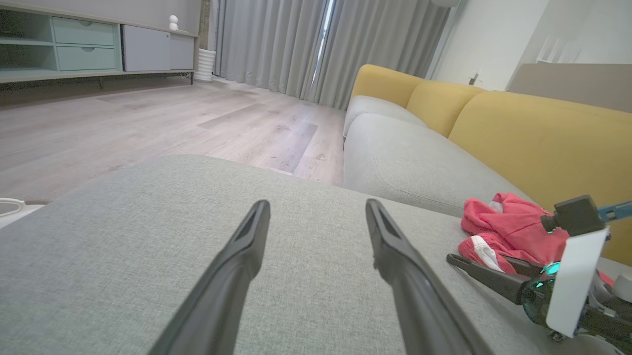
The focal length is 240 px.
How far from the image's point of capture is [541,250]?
0.29 meters

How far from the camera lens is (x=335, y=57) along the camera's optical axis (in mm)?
3256

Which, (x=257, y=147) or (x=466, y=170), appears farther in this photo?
(x=257, y=147)

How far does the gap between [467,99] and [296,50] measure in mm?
2546

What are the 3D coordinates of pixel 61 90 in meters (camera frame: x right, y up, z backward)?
(-1.728, 0.670, -1.539)

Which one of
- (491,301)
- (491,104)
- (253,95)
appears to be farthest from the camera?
(253,95)

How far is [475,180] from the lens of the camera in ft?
2.30

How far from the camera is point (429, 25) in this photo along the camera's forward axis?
298.9 centimetres

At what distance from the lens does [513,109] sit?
1040 millimetres

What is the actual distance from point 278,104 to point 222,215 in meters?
2.69

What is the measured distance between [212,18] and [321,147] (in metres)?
2.71

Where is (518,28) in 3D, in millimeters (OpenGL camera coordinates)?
(1387, 1101, -1572)

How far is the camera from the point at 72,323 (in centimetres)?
15.1

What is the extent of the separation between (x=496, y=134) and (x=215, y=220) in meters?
1.28

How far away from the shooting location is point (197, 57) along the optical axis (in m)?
2.50

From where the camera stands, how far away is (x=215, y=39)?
3286mm

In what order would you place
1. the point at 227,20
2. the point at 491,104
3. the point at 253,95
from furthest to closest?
the point at 227,20 > the point at 253,95 > the point at 491,104

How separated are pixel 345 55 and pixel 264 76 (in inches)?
46.54

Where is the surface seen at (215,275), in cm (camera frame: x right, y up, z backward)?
(-2.8, -2.4, -6.7)

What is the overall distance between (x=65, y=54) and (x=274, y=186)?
1.84 meters

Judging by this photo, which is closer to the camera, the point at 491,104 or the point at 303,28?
the point at 491,104

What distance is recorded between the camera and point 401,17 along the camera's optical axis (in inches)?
117.52

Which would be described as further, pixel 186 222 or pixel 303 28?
pixel 303 28
